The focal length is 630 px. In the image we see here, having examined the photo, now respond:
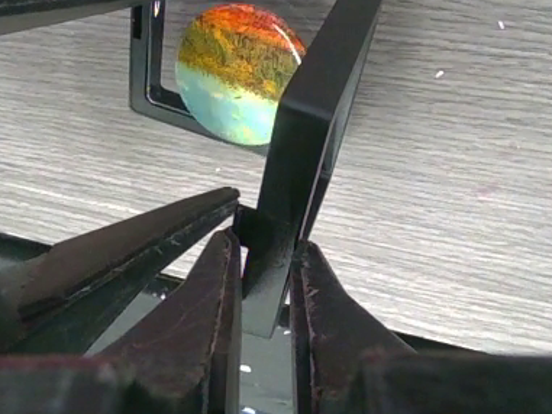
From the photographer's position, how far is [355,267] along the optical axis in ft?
0.80

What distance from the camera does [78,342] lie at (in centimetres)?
15.2

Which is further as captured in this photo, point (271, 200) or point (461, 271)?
point (461, 271)

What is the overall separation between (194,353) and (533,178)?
0.513ft

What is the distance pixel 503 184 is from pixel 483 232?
0.02 meters

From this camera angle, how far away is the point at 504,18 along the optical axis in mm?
182

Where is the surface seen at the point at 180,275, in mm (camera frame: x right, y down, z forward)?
(-42, 30, 280)

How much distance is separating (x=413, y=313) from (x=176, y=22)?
141 millimetres

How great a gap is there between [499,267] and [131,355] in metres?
0.17

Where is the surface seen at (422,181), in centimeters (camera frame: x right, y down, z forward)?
(5.1, -0.9, 21.6)

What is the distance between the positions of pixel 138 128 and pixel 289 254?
0.446ft

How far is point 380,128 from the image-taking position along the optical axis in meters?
0.21

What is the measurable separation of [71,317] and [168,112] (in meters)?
0.08

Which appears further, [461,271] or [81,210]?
[81,210]

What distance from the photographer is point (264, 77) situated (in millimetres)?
180

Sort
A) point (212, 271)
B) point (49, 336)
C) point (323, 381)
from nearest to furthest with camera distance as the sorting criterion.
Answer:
1. point (323, 381)
2. point (212, 271)
3. point (49, 336)

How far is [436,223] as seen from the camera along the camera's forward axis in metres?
0.22

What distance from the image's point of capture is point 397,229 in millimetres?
230

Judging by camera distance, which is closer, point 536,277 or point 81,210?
point 536,277

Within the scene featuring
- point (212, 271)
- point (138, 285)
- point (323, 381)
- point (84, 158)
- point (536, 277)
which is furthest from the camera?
point (84, 158)

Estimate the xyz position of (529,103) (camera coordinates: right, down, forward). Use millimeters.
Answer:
(78, -32, 191)

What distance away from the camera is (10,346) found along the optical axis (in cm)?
13.5

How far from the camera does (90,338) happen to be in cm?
15.5
